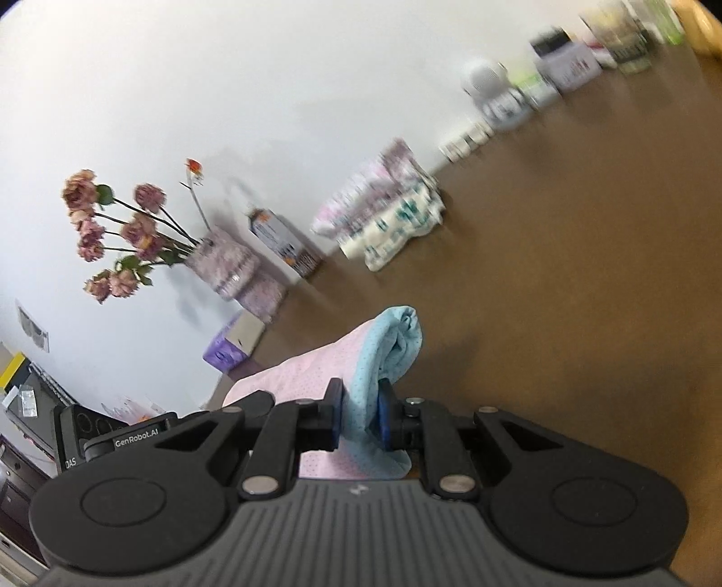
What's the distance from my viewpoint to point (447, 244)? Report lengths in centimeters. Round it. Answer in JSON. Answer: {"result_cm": 39}
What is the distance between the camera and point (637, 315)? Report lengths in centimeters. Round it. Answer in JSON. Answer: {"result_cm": 15}
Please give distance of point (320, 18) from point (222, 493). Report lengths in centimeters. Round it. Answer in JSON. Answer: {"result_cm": 71}
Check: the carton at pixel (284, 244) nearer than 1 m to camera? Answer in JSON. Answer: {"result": true}
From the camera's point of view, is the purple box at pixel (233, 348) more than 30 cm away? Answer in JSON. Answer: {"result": true}
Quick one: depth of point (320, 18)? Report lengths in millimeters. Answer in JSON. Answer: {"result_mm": 461}
